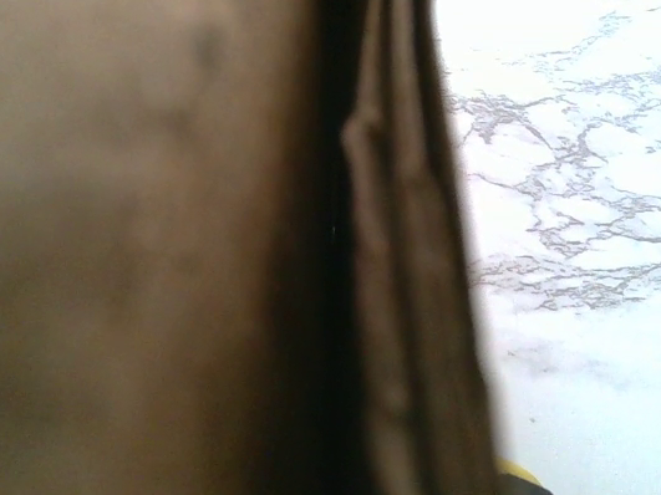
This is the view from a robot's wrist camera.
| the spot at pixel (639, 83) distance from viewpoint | 23.7 cm. |
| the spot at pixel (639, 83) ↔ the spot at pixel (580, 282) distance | 11.9 cm. |
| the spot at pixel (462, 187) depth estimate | 21.1 cm. |
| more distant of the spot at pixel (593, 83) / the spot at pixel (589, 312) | The spot at pixel (593, 83). |
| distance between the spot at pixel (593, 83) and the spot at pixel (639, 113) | 2.6 cm. |
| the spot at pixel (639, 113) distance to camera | 22.8 cm. |
